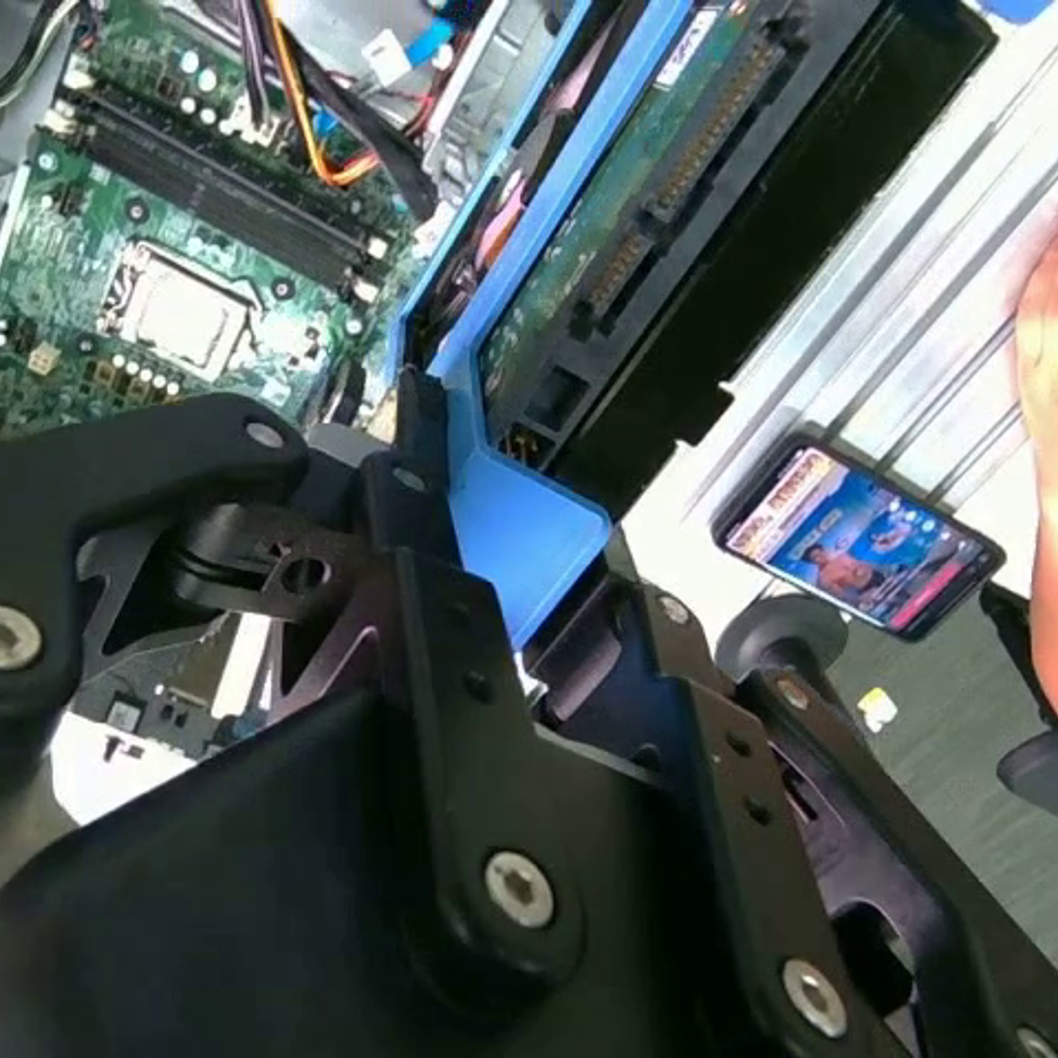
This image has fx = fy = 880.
Question: how wide the phone is? Tell me briefly.
Answer: The true width of the phone is 7.8 cm.

Question: Can you tell how far the phone is from the camera? Tell me briefly.
Answer: From the viewpoint of this photo, the phone is 48.8 cm away.

